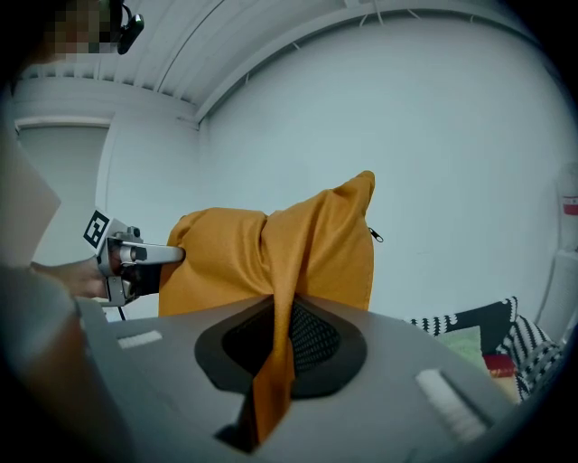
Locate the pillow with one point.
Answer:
(272, 249)

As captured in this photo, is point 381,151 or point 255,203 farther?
point 255,203

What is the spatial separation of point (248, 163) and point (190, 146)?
0.97 metres

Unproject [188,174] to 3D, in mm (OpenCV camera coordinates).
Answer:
(-1091, -596, 1253)

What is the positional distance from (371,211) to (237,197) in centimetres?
101.1

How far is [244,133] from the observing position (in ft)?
3.37

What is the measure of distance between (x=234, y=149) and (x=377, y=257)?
54.42 inches

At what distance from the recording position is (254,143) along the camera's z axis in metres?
0.98

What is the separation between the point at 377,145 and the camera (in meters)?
0.57

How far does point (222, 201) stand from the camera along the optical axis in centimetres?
121.9

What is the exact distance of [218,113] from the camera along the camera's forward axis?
1.21 m

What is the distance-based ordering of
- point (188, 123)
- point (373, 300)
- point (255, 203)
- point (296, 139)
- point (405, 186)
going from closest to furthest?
point (405, 186)
point (373, 300)
point (296, 139)
point (255, 203)
point (188, 123)

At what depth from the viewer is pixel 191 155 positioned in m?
1.27

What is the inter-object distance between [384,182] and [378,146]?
0.19 meters

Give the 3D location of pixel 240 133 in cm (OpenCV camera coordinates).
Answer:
(-42.0, -86.4, 104.9)

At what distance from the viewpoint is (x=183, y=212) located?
47.29 inches

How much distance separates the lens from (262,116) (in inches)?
36.22

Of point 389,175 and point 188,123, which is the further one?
point 188,123
